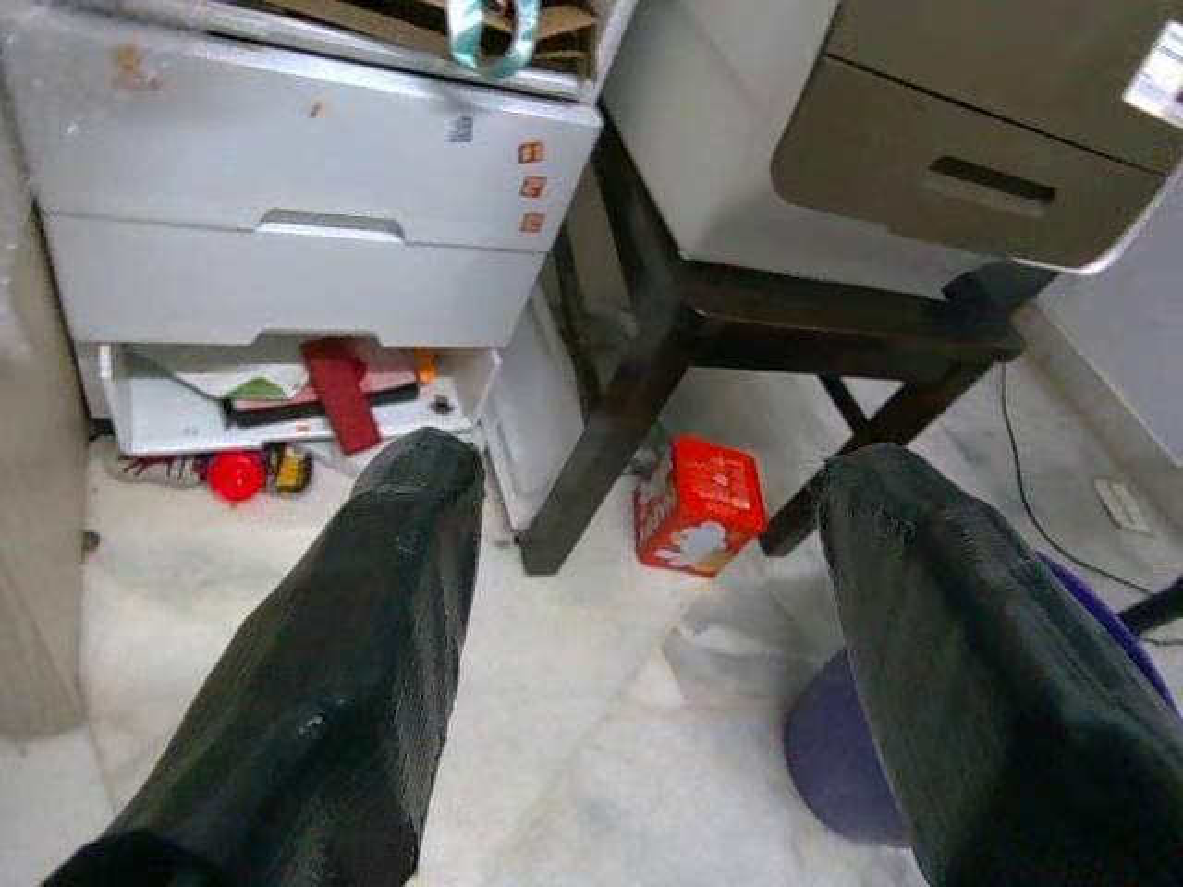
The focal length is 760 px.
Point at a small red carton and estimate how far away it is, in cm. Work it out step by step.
Pixel: (699, 503)
Edge pixels: (634, 493), (766, 520)
Apparent size = sqrt((766 - 634)**2 + (520 - 493)**2) = 135 px
Physical size ~ 16.6 cm
Depth = focal length * physical size / apparent size = 760 * 16.6 / 135 = 93.5 cm
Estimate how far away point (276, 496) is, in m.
0.812
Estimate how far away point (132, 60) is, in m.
0.480
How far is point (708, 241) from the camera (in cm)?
56.9
